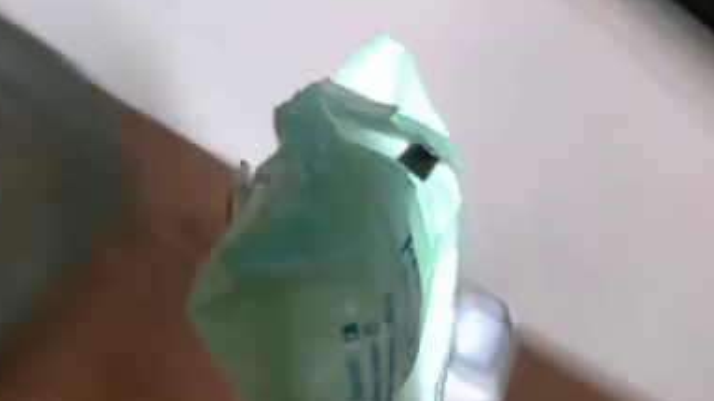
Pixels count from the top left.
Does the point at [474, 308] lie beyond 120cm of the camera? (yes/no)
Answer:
No
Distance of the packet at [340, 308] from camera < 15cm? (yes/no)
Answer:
Yes
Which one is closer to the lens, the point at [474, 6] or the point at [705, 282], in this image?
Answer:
It's the point at [474, 6].
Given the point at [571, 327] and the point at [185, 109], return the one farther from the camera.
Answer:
The point at [571, 327] is more distant.
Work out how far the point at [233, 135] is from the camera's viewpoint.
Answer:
Roughly 61.3cm.
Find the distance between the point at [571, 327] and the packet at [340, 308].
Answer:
Roughly 74.1cm.
